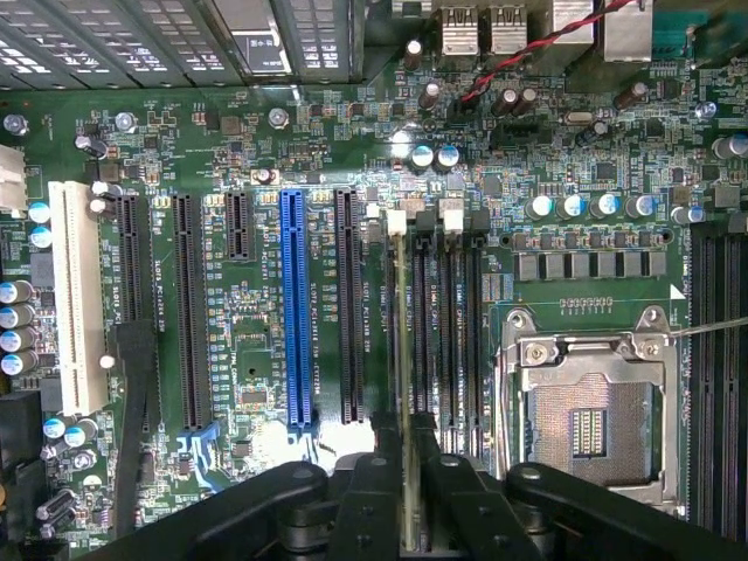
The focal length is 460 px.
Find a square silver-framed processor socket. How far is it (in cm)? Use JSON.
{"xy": [590, 427], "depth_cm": 18.6}
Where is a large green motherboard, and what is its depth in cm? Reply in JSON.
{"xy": [153, 153], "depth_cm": 17.8}
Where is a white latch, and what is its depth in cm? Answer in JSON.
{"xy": [396, 223], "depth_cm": 16.4}
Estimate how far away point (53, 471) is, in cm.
18.2
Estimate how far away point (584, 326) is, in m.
0.19
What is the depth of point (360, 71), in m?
0.17
